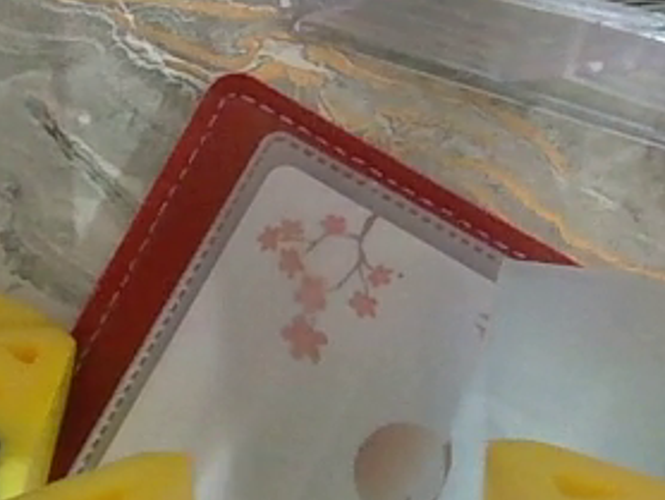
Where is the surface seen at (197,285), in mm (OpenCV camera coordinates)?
(-20, 5, 139)

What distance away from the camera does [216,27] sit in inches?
5.40

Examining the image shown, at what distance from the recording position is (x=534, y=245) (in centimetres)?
13.6

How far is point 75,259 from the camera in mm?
140

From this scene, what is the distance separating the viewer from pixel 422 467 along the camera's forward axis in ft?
0.446

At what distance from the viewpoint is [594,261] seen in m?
0.137

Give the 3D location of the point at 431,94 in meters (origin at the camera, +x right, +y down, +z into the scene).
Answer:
(0.015, -0.023, 0.136)

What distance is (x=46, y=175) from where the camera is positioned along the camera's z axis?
0.139 m

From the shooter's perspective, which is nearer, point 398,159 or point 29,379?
point 29,379

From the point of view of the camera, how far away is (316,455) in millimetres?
137

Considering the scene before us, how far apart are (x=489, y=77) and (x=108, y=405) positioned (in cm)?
7.3

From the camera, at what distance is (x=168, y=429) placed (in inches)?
5.47

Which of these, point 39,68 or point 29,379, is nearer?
point 29,379

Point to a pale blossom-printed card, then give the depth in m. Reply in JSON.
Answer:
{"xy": [326, 331], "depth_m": 0.138}

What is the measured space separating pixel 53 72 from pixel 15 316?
37mm

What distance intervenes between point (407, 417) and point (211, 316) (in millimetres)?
32

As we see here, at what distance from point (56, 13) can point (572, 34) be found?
80 millimetres
